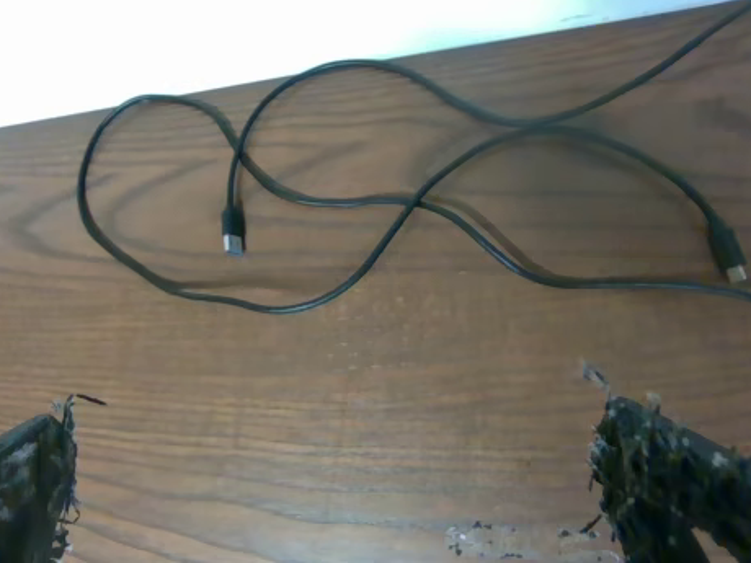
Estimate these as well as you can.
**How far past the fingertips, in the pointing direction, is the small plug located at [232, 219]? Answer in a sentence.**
The approach depth from the fingertips to the small plug located at [232, 219] is about 27.6 cm.

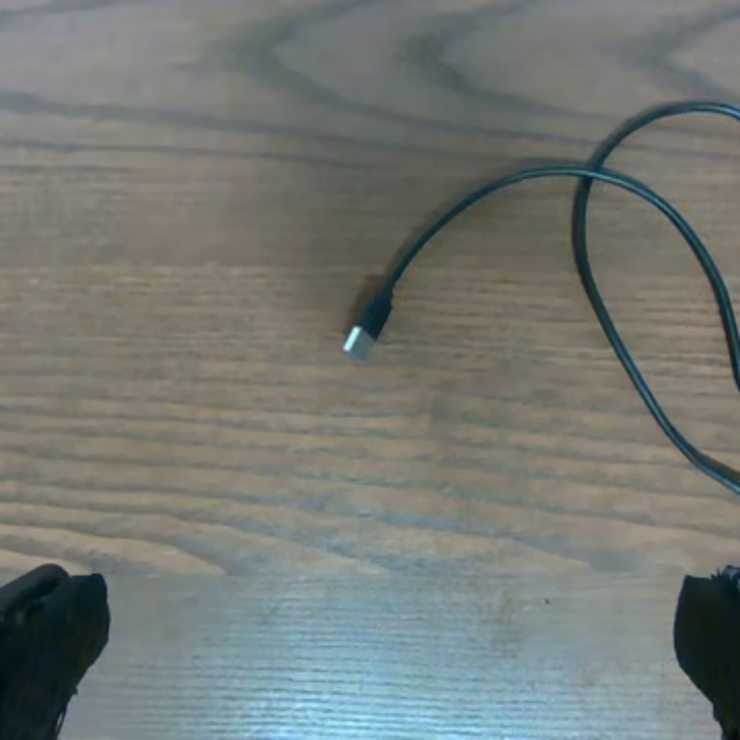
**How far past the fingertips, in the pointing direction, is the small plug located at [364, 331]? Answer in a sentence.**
The approach depth from the fingertips to the small plug located at [364, 331] is about 21.7 cm.

